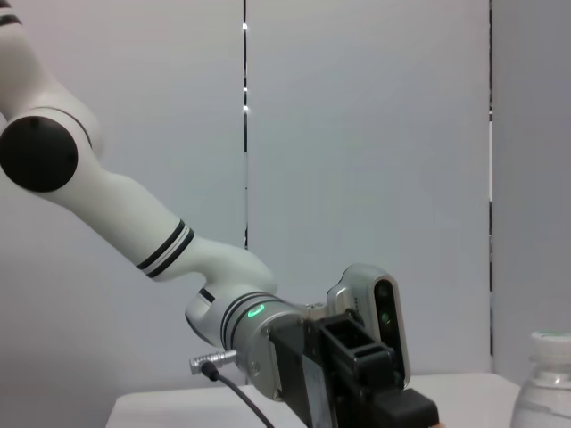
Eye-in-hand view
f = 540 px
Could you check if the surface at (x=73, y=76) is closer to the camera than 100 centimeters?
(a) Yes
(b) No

a

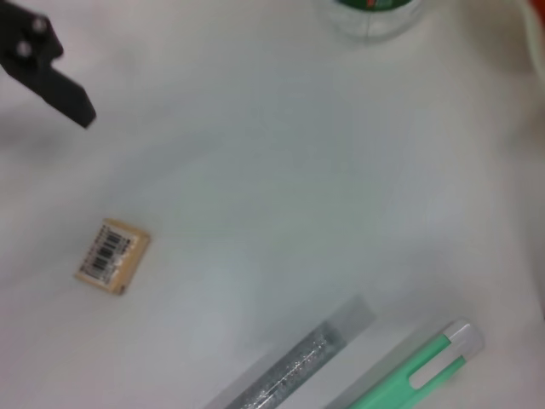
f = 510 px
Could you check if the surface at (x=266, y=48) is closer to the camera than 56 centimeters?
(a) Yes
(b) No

a

